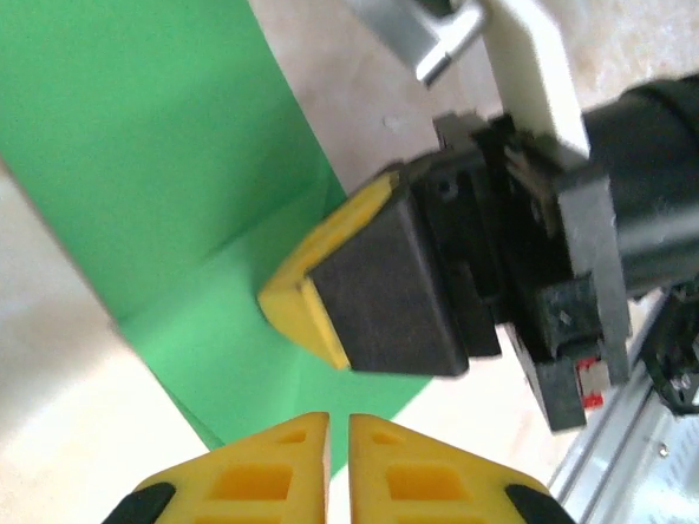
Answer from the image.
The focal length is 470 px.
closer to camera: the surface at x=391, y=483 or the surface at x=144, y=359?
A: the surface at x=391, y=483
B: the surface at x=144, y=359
A
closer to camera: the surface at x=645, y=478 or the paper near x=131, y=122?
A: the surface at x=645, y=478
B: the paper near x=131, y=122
B
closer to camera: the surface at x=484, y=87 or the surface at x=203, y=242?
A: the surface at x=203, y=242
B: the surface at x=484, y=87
A
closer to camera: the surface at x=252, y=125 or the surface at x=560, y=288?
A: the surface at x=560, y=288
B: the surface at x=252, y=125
A
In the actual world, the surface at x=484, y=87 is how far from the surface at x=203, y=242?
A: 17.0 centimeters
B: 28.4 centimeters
A
